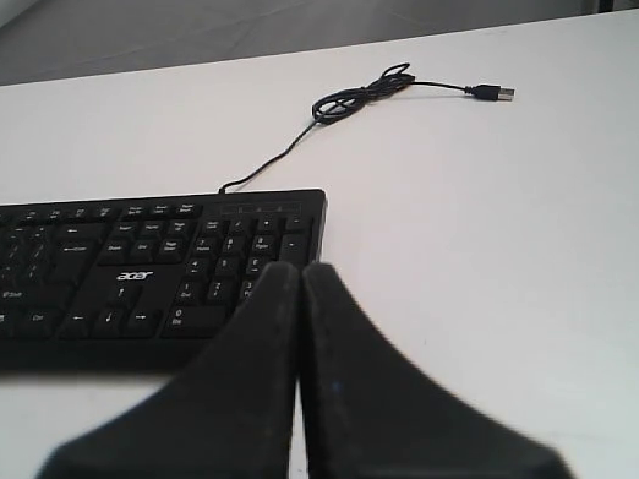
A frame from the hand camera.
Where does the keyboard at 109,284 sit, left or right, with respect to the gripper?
Left.
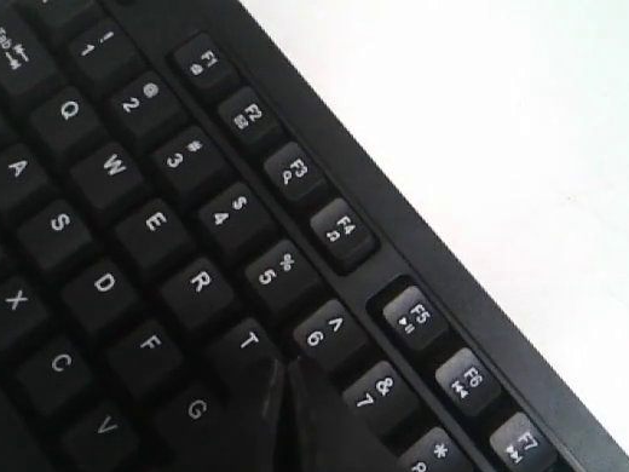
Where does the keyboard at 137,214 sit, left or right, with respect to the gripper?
Left.
